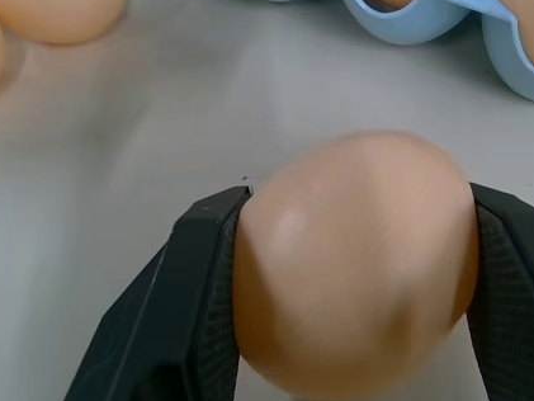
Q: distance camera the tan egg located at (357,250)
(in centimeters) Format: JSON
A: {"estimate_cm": 7.5}
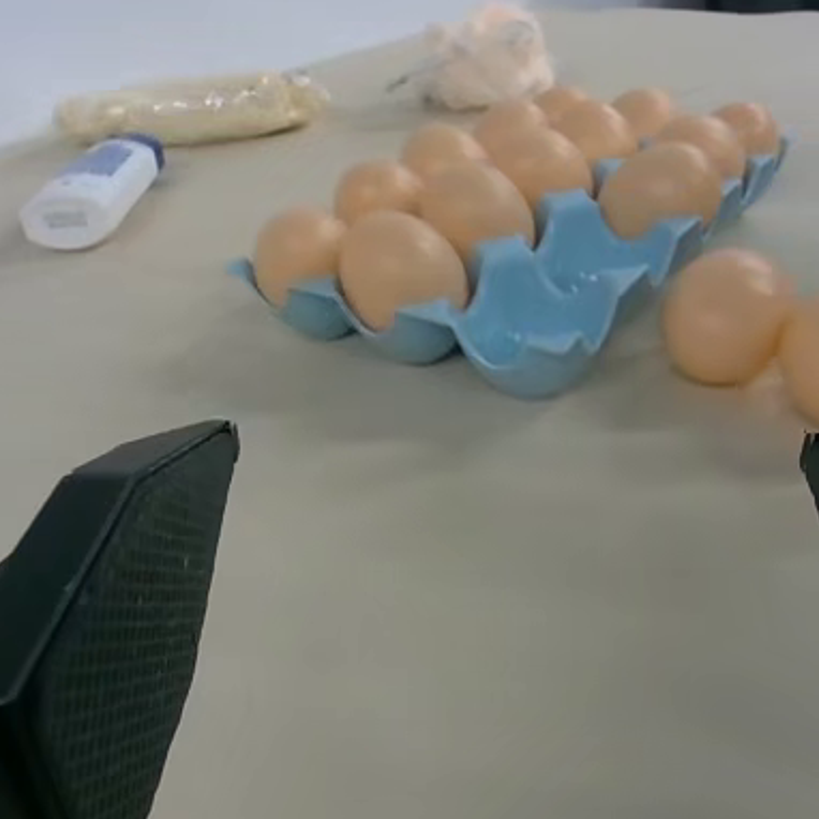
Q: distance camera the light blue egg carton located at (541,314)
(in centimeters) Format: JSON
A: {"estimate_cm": 27.0}
